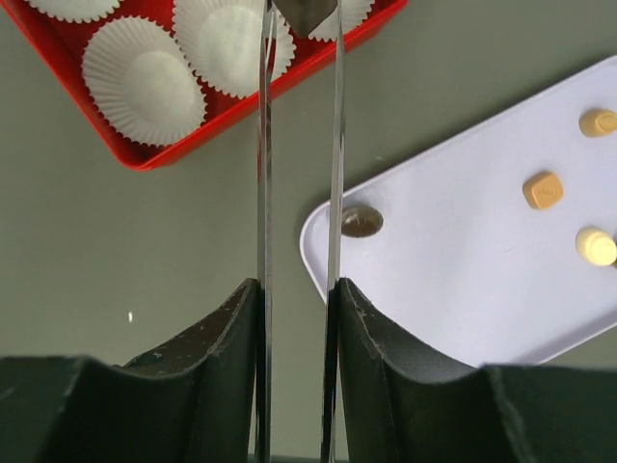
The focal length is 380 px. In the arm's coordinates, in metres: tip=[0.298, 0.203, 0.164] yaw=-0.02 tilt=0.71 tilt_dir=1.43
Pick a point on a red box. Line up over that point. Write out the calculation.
Red box: pixel (59, 40)
Going straight down, the gripper lands at: (280, 228)
Gap right in the picture: about -0.137 m
Gap up in the picture: about 0.122 m
Picture right, in the arm's axes = (cos(yaw), sin(yaw)) = (cos(-0.02), sin(-0.02)) = (1.000, -0.020)
Picture up, in the arm's axes = (-sin(yaw), cos(yaw)) = (0.020, 1.000)
Move = gap right * picture right + gap up * picture up = -0.137 * (1.000, -0.020) + 0.122 * (0.020, 1.000) = (-0.135, 0.125) m
Target = tip + move = (0.298, 0.203) + (-0.135, 0.125) = (0.163, 0.328) m
Length of the move = sqrt((-0.135)^2 + 0.125^2) = 0.184 m
Lined up before the move (within 0.02 m)? 0.184 >= 0.02, so no
